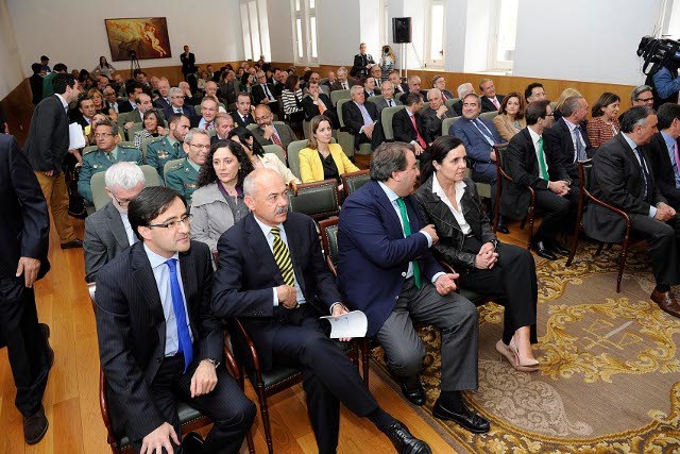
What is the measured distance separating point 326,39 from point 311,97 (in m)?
6.61

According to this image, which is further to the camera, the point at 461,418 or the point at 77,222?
the point at 77,222

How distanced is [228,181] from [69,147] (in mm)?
2766

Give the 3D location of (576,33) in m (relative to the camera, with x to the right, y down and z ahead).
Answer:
(3.74, -3.06, 7.54)

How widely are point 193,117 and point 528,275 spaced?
223 inches

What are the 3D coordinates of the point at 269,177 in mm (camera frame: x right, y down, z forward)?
(-344, -243, 2316)

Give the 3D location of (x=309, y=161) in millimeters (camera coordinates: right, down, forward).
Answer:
(-285, -620, 4480)

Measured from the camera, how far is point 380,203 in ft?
8.65

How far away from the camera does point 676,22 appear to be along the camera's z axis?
6.31 m

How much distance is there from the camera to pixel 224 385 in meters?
2.09

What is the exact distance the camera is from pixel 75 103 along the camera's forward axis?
7.43 meters

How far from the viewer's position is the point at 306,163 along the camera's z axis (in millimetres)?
4457

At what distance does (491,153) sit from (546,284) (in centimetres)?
170

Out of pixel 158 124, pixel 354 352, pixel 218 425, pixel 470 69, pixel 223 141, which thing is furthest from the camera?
pixel 470 69

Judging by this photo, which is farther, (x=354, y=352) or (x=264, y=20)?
(x=264, y=20)

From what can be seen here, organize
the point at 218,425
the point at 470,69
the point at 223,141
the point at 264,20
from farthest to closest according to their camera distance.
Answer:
the point at 264,20 → the point at 470,69 → the point at 223,141 → the point at 218,425

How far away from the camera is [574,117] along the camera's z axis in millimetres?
4641

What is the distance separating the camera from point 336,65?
13523 mm

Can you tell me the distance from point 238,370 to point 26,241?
134 centimetres

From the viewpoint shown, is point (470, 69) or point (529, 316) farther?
point (470, 69)

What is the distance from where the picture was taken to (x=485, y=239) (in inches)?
122

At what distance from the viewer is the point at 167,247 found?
1987mm

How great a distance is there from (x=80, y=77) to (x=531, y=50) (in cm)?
1122
